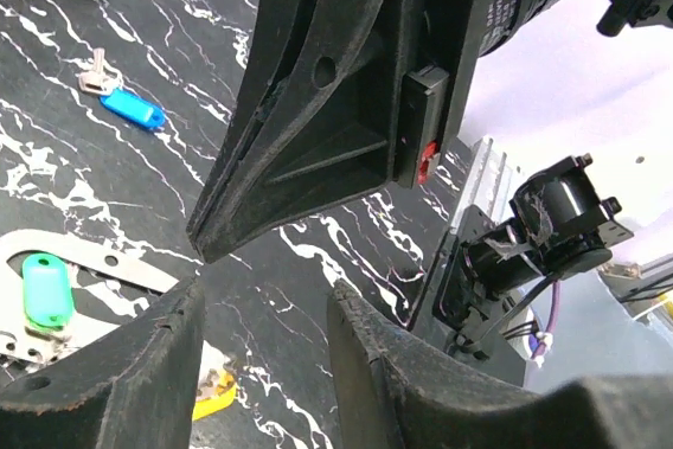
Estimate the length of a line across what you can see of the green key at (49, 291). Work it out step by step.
Real span ≈ 2.2 cm
Edges: (24, 292), (70, 291)
Span in pixels = √((70 - 24)² + (292 - 291)²) = 46 px
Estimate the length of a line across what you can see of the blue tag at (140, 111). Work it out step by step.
Real span ≈ 4.2 cm
Edges: (109, 94), (162, 124)
Span in pixels = √((162 - 109)² + (124 - 94)²) = 61 px
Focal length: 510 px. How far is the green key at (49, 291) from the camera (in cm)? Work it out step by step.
Depth = focal length × real span / span in pixels = 510 × 2.2 / 46 = 24.4 cm
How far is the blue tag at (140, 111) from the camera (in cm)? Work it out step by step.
Depth = focal length × real span / span in pixels = 510 × 4.2 / 61 = 35.1 cm
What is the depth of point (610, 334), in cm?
64.3
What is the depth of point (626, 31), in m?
0.595
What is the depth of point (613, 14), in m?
0.214
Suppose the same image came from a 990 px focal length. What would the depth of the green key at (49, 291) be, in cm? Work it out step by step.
Depth = focal length × real span / span in pixels = 990 × 2.2 / 46 = 47.3 cm
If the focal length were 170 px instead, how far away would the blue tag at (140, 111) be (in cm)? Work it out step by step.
Depth = focal length × real span / span in pixels = 170 × 4.2 / 61 = 11.7 cm
